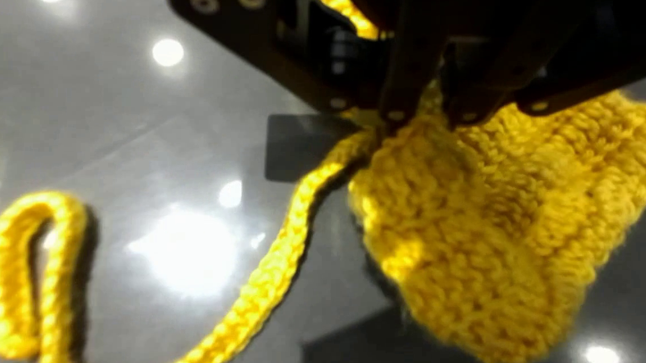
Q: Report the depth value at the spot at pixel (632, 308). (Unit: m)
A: 0.146 m
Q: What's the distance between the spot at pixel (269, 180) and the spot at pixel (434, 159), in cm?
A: 6.6 cm
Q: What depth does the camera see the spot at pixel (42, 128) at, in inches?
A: 6.5 in
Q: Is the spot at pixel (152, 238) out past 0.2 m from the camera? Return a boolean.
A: False
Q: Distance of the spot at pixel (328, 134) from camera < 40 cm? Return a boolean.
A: True
